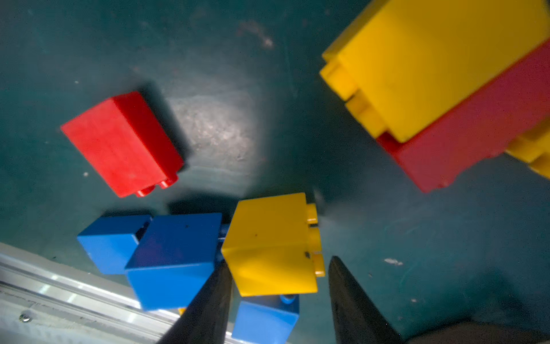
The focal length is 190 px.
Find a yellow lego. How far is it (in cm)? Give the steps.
Position in the image: (272, 244)
Endpoints: (222, 253), (320, 241)
Span in pixels = sqrt((320 - 222)^2 + (253 - 241)^2) = 99 px
Physical span ≈ 4.2 cm
Depth = focal length * physical span / span in pixels = 190 * 4.2 / 99 = 8.1 cm
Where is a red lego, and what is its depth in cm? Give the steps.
Position in the image: (117, 134)
Endpoints: (95, 169), (161, 126)
Span in pixels = sqrt((161 - 95)^2 + (169 - 126)^2) = 79 px
Physical span ≈ 3.5 cm
Depth = focal length * physical span / span in pixels = 190 * 3.5 / 79 = 8.4 cm
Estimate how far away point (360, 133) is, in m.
0.091
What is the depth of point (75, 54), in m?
0.086
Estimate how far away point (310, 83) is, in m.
0.084
